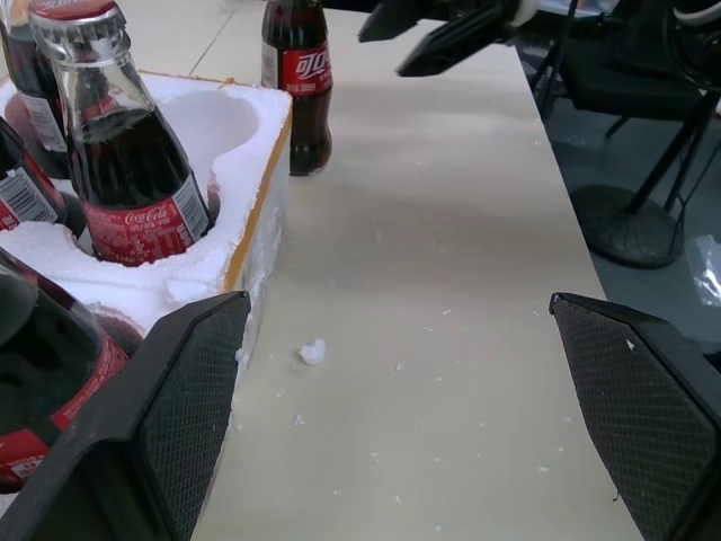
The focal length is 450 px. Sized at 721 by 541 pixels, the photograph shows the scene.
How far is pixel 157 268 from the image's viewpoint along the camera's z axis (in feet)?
0.599

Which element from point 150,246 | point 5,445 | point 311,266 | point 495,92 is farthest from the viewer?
point 495,92

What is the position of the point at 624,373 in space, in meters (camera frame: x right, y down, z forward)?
(0.045, 0.018, 0.075)

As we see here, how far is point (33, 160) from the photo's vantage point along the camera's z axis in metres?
0.202

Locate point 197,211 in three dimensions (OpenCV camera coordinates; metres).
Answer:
(-0.075, -0.027, 0.204)

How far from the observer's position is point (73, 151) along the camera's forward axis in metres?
0.169

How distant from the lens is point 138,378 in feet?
0.210

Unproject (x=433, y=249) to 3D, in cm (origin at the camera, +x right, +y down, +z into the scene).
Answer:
(5.3, -1.6, 32.8)

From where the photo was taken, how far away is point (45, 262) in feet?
0.587

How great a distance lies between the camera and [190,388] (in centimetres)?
7.0

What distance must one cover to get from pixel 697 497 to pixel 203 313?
8.2 cm

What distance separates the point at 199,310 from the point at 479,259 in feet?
0.882

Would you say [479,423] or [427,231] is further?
[427,231]

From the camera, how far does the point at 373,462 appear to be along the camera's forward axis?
226 mm

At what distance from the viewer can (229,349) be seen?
9.1cm

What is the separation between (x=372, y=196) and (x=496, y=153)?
14.2 centimetres

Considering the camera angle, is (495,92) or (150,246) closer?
(150,246)

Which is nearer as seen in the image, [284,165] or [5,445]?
[5,445]

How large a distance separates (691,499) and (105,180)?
0.638ft

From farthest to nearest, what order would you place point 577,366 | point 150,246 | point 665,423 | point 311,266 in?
point 311,266 > point 150,246 > point 577,366 > point 665,423

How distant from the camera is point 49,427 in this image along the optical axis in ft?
0.415

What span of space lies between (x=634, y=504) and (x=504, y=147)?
0.403 m

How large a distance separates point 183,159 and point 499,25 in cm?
19.2
